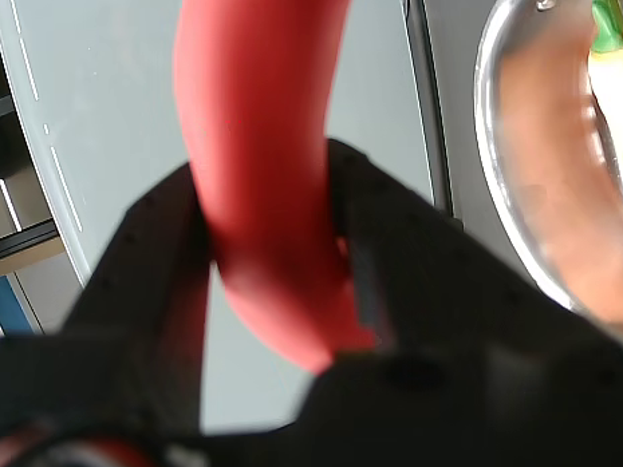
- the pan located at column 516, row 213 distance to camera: 34.6 cm.
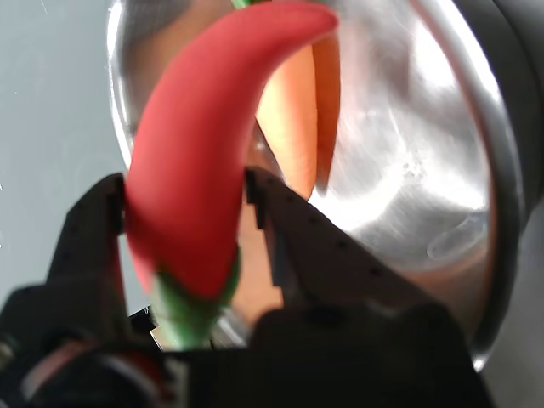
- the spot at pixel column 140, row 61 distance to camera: 17.8 cm.
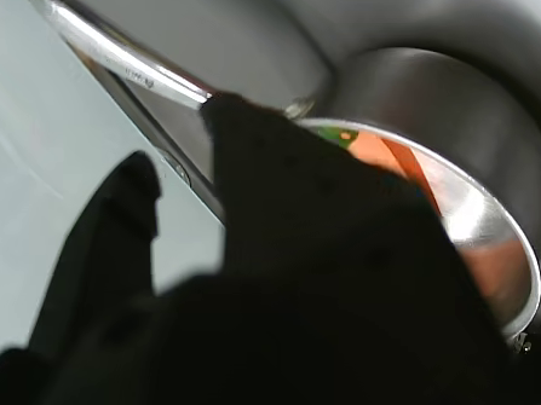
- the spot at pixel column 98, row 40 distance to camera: 30.3 cm.
